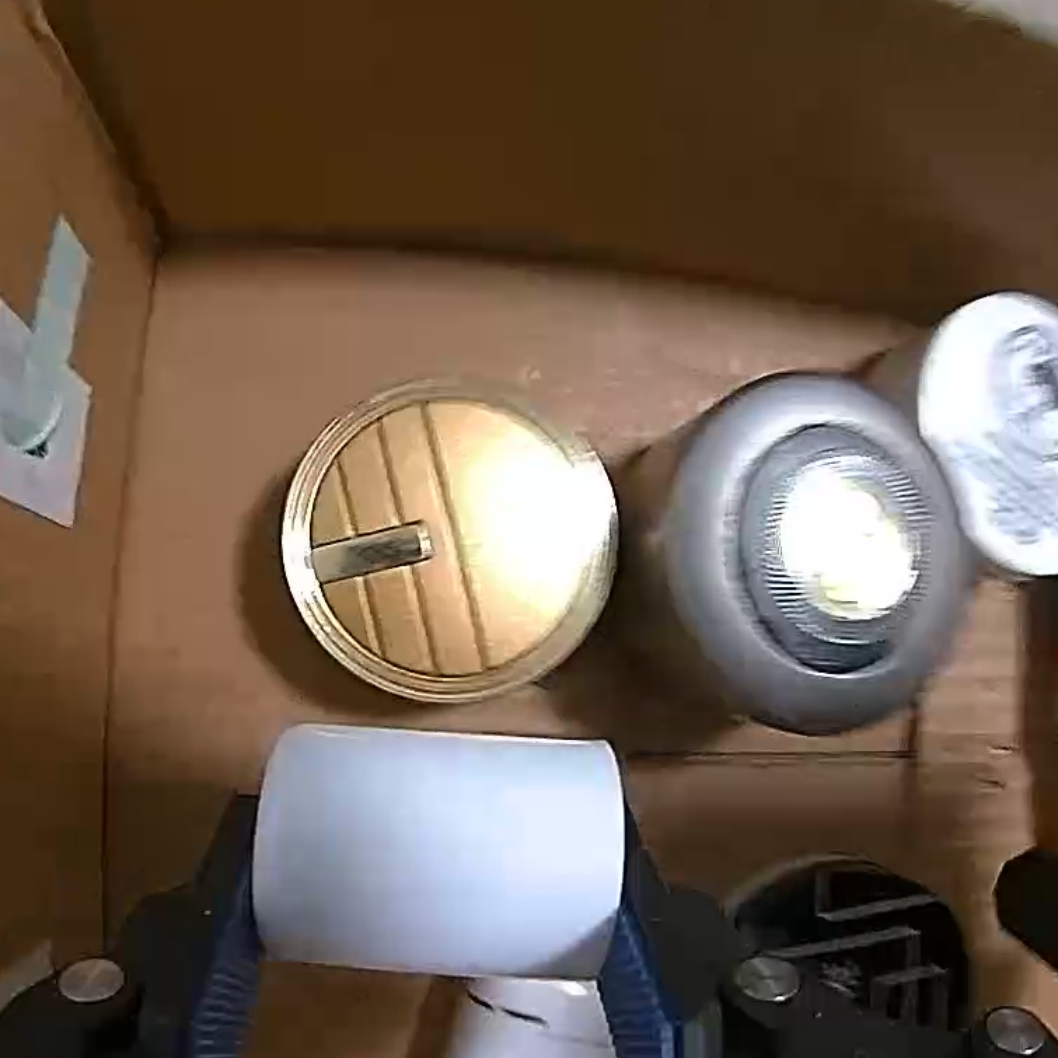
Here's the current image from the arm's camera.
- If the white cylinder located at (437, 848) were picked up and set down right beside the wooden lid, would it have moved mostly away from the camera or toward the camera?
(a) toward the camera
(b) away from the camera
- (b) away from the camera
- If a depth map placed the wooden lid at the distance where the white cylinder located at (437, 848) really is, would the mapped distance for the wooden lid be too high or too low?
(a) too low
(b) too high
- (a) too low
